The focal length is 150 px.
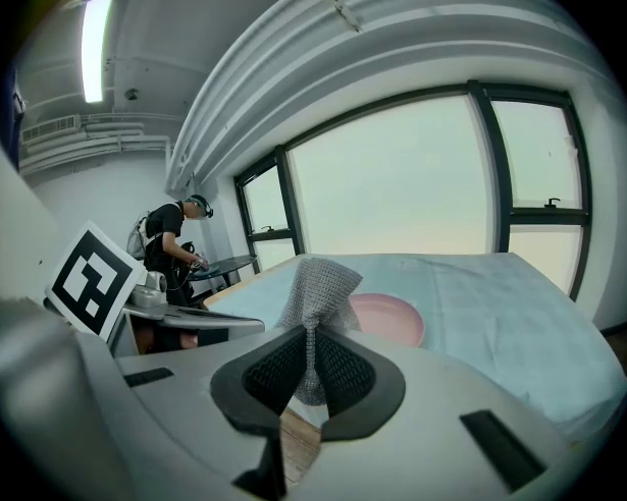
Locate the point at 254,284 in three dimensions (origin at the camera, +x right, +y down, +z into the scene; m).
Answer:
(-0.299, 0.173, 0.740)

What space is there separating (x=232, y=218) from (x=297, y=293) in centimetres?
215.3

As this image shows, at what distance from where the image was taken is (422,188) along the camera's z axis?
2.780ft

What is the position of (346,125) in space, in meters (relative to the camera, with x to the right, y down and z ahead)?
(0.261, -0.993, 1.012)

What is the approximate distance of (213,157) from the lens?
153.3 centimetres

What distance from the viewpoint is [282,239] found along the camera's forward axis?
1.75m

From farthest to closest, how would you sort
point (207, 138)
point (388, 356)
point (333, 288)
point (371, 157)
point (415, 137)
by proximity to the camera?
point (207, 138) → point (371, 157) → point (415, 137) → point (333, 288) → point (388, 356)

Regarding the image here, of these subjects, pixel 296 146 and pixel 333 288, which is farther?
pixel 296 146

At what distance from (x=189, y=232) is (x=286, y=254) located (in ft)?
5.61

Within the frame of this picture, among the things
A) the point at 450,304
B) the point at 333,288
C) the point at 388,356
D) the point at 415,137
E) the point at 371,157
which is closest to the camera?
the point at 388,356

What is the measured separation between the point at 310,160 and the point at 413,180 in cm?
89.1

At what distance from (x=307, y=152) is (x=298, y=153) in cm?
11.7

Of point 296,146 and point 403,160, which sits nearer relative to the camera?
point 403,160

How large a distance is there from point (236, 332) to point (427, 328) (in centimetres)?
39.0

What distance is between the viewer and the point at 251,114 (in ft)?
3.29

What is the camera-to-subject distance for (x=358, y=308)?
41.6cm

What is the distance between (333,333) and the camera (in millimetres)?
90

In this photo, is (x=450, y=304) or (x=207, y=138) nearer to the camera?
(x=450, y=304)

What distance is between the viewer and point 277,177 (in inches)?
60.96

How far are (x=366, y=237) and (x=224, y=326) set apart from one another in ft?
3.92

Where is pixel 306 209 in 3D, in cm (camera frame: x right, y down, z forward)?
(-7.0, -40.4, 147.2)

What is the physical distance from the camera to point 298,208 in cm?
152.4

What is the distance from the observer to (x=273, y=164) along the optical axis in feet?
4.87
